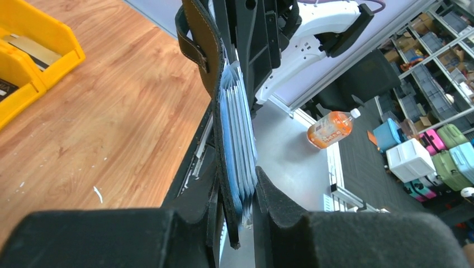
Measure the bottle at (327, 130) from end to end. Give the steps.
True span: about 20.5 cm
Endpoints: (310, 142), (359, 111)
Apparent span = sqrt((359 - 310)^2 + (142 - 111)^2) = 58 px
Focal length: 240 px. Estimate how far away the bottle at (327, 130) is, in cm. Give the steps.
Distance from the camera = focal length * true span / apparent span = 240 * 20.5 / 58 = 84.8 cm
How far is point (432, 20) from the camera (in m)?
4.709
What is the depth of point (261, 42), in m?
0.210
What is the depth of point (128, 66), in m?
0.610
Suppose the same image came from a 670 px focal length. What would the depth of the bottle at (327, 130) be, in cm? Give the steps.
Distance from the camera = focal length * true span / apparent span = 670 * 20.5 / 58 = 236.8 cm
